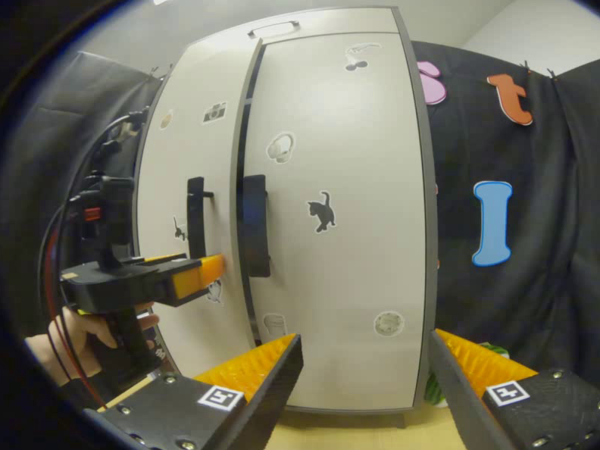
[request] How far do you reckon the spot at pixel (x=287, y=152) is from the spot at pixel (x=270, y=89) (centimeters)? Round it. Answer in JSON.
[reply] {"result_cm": 14}
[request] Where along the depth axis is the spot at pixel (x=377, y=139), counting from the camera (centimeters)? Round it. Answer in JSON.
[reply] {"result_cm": 29}
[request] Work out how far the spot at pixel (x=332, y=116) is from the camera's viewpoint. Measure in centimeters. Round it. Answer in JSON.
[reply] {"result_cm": 31}
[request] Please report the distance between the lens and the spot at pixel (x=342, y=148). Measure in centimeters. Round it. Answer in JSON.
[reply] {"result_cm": 30}
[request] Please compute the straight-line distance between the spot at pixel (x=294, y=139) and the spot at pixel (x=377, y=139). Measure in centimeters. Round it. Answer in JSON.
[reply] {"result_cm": 11}
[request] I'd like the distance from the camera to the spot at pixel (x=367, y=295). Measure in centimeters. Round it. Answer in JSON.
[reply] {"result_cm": 30}
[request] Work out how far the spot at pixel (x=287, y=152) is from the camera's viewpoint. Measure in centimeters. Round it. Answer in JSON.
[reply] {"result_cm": 32}
